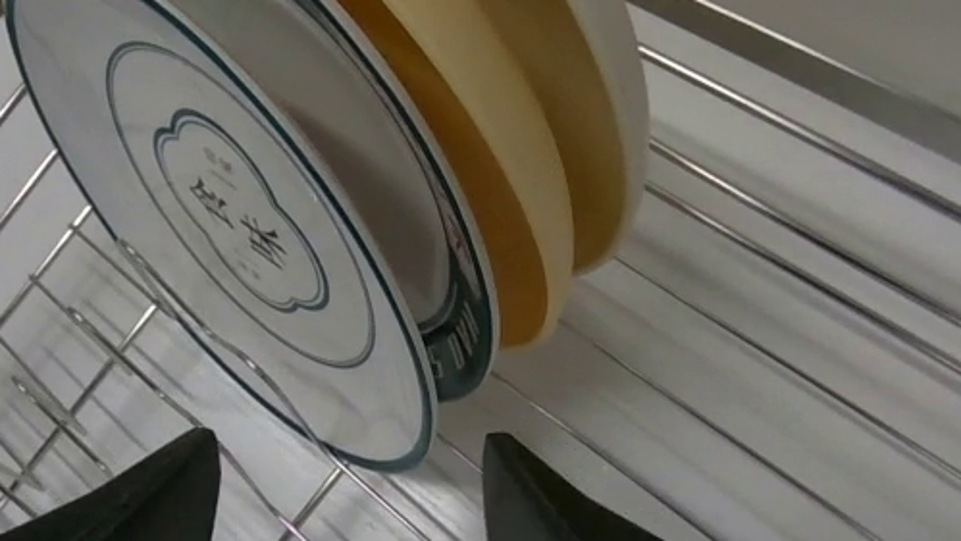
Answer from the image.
(1) Drag the white ringed plate at [226, 222] horizontally toward the nearest side edge of the frame. Which of its sides is at the back, left or right?
Solution: right
(2) If you cut the photo in half but wanted to keep the part of the white ringed plate at [226, 222], which half would you keep, left or right?
Solution: left
